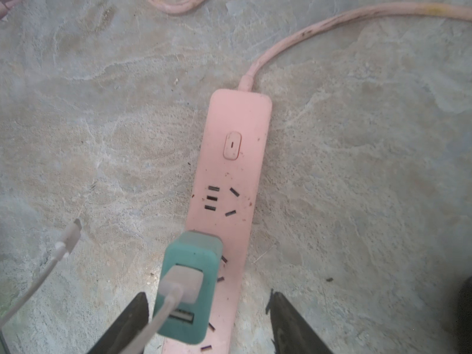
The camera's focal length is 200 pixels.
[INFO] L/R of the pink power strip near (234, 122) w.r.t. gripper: right
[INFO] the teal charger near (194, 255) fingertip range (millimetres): 21
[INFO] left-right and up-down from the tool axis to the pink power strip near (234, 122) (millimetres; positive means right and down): (17, -63)
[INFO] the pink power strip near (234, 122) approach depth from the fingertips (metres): 0.08
